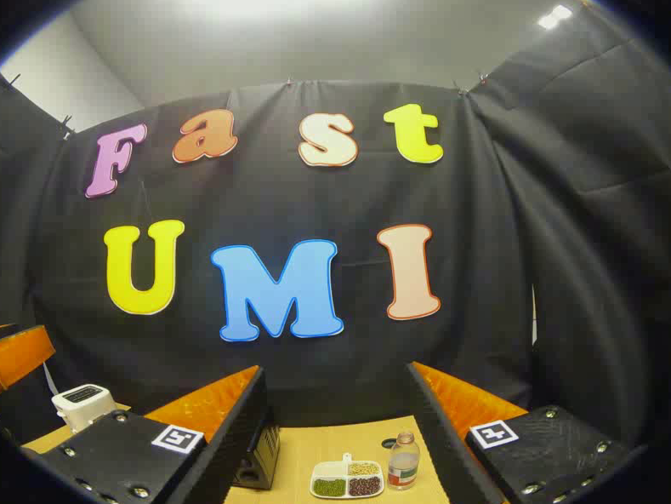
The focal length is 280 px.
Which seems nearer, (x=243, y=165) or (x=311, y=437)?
(x=311, y=437)

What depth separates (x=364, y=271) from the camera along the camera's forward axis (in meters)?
0.740

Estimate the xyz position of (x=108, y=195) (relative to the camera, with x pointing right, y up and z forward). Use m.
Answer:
(-0.772, 0.223, 0.664)

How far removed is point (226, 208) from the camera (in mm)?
713

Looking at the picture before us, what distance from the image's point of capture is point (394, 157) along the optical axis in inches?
31.65

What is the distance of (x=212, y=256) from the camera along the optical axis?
0.688 metres

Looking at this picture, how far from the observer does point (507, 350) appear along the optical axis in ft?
2.218

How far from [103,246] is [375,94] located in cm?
112.2

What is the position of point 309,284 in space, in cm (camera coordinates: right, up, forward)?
(-7.0, -9.9, 71.8)

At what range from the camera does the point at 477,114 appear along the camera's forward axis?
2.760ft

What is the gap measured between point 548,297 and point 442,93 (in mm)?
966

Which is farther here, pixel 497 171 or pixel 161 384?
pixel 497 171

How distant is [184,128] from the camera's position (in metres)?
0.729

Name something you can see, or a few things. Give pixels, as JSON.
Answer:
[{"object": "small bottle", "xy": [404, 461]}, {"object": "white toaster", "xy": [83, 403]}]

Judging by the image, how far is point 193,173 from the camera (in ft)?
2.331

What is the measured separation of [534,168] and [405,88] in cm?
60.4

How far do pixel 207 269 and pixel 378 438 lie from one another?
70.7 centimetres
